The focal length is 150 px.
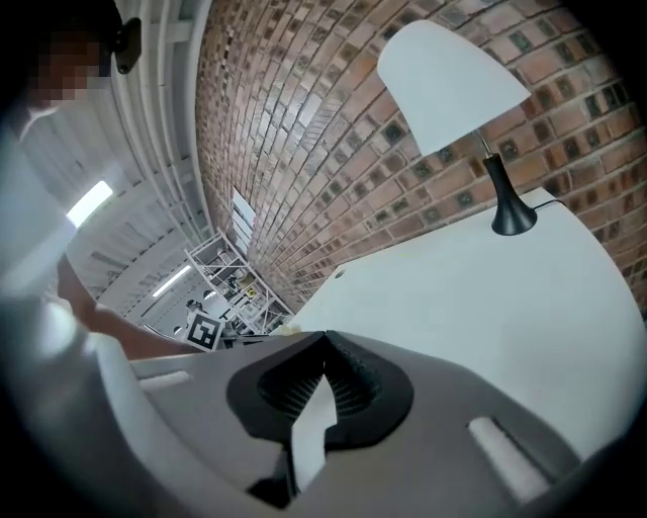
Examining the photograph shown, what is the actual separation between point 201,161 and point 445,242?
6.629ft

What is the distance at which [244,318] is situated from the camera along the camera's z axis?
81.13 inches

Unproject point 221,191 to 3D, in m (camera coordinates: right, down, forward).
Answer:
(-0.997, -0.637, 1.259)

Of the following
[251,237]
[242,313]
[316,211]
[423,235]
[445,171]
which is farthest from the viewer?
[242,313]

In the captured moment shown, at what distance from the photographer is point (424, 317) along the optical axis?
0.699 feet

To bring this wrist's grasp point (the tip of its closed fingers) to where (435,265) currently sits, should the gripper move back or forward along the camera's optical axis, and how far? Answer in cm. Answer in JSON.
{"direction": "forward", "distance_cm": 18.1}

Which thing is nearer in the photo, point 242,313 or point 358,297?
point 358,297

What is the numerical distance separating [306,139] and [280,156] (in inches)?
6.93

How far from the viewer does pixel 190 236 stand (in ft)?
8.712

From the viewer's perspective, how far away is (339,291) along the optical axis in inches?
20.93

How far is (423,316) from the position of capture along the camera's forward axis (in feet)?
0.709

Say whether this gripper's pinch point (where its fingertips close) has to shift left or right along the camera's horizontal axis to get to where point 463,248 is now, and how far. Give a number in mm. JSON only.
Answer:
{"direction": "right", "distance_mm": 297}

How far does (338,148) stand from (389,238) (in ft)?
1.151

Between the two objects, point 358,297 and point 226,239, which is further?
point 226,239

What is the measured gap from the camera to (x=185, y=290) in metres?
3.319

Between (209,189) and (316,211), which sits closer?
(316,211)

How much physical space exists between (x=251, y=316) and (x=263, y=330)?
0.295 m

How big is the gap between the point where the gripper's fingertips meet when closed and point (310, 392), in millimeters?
46

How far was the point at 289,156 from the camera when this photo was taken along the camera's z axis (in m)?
0.555

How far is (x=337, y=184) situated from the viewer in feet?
1.696

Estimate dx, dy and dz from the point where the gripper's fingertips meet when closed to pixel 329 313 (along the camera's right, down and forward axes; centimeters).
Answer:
(2.1, 11.9, 34.5)

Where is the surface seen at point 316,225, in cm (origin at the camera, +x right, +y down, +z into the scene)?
(-3.6, -15.4, 72.2)

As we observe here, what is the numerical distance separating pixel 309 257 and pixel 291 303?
4.418 feet

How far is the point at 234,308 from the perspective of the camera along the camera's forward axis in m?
2.006

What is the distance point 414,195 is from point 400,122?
197mm

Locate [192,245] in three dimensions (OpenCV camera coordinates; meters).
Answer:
(-3.077, -0.275, 2.916)

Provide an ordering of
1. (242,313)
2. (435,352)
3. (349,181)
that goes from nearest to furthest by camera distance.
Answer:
1. (435,352)
2. (349,181)
3. (242,313)
